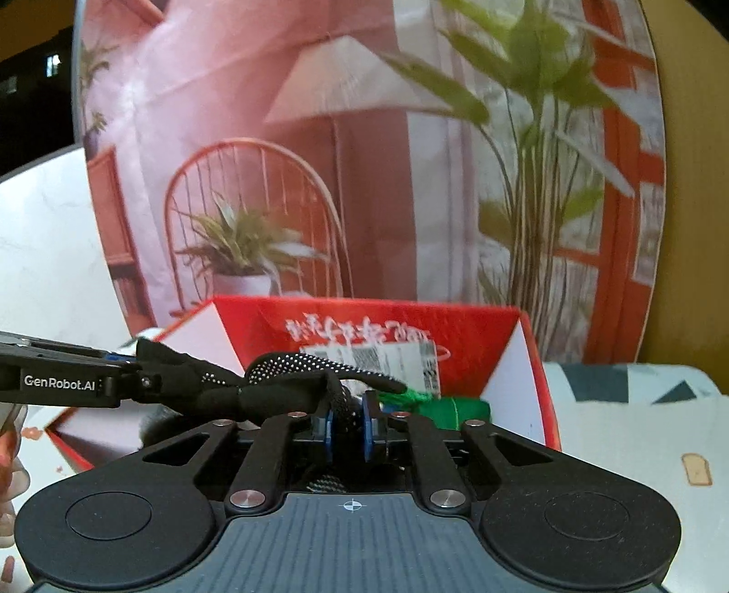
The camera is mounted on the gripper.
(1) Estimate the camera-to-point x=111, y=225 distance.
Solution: ~72.4 cm
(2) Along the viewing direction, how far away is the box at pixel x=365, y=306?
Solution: ~29.3 cm
